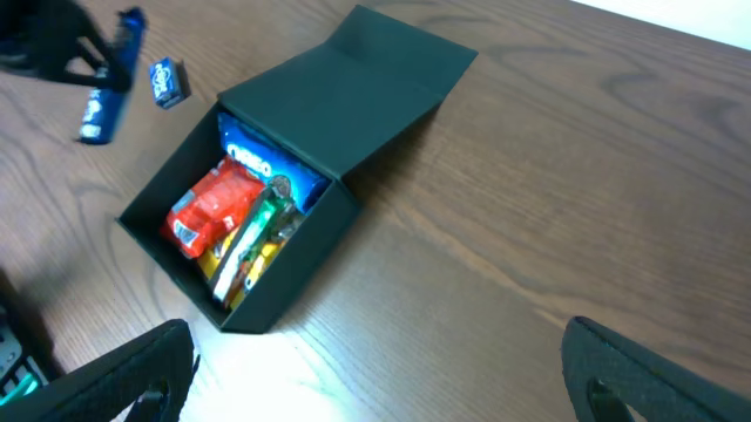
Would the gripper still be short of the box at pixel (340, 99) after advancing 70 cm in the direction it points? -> No.
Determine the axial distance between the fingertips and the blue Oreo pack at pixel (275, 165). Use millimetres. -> 310 mm.
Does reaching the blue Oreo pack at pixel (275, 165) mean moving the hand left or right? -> Left.
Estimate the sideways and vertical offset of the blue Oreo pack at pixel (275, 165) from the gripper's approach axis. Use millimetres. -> 104 mm left; 53 mm down.
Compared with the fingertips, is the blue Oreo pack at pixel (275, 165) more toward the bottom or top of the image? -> Top.
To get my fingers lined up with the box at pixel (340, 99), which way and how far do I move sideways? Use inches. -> 1.6 in left.
